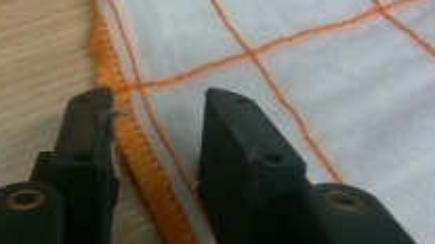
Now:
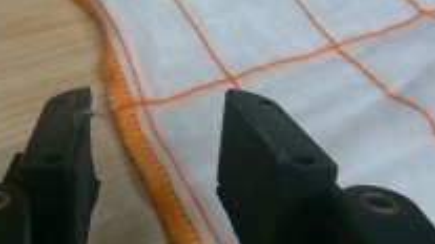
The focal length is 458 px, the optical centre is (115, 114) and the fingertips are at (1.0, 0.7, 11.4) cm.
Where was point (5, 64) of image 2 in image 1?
out of view
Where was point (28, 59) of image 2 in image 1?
[2, 34]
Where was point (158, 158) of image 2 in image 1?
[155, 155]
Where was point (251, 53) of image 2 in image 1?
[275, 21]
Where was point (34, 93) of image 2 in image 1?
[8, 76]
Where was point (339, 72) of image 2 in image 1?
[386, 42]
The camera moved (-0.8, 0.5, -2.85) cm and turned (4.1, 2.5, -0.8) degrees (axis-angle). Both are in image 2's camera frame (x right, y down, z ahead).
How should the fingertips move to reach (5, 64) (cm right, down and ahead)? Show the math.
Same point in image 1: out of view, so can't triangulate
Depth: about 15.9 cm
Right of the camera = (x - centre x) * depth / focal length = (5 - 115) * 15.9 / 458 = -3.8 cm
Down from the camera = (y - centre y) * depth / focal length = (64 - 114) * 15.9 / 458 = -1.7 cm
From the fingertips = (right, down, depth) - fingertips = (-3.8, -1.7, 15.9) - (1.0, 0.7, 11.4) = (-4.8, -2.4, 4.5) cm
If I closed now, would that point be between the fingertips? no
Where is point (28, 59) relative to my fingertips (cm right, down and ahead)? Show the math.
Same point in image 1: (2, 34)
Lens distortion: small
Without the rotation = (2, 34) rotated by (-4.1, -2.5, 0.8) degrees = (-17, 65)
Parallax in x = -17 - 28 = -45 px
Pixels from centre = -17 - 115 = -132 px
Depth = (focal length * move right - pixels from centre * move ahead) / parallax = (458 * (-0.8) - (-132) * (-2.85)) / (-45) = (-366.4 - 376.2) / (-45) = -742.6 / (-45) = 16.5 cm
Right of the camera = (x - centre x) * depth / focal length = (28 - 115) * 16.5 / 458 = -3.1 cm
Down from the camera = (y - centre y) * depth / focal length = (59 - 114) * 16.5 / 458 = -2.0 cm
From the fingertips = (right, down, depth) - fingertips = (-3.1, -2.0, 16.5) - (1.0, 0.7, 11.4) = (-4.1, -2.7, 5.1) cm
If I closed now, would that point be between the fingertips? no
